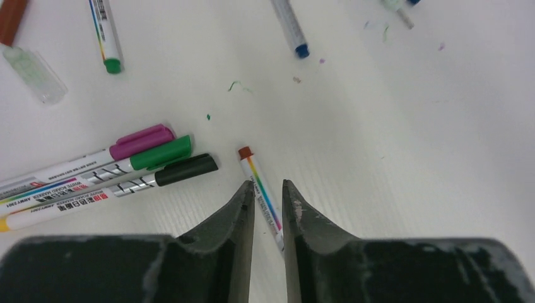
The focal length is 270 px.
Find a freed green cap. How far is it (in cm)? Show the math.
Location: (173, 151)
Edge pixels: (133, 167), (190, 145)
Size in the image = sqrt((190 - 133)^2 + (167 - 145)^2) = 61 px
Actual size: about 4.1 cm
Depth = focal length * actual size / size in the image = 270 * 4.1 / 61 = 18.1 cm
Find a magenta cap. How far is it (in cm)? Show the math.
Location: (156, 135)
Edge pixels: (110, 153), (170, 130)
Size in the image = sqrt((170 - 110)^2 + (153 - 130)^2) = 64 px
Actual size: about 4.2 cm
Depth = focal length * actual size / size in the image = 270 * 4.2 / 64 = 17.7 cm
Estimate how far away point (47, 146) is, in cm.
18.5
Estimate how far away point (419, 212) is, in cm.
21.1
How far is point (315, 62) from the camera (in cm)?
21.5
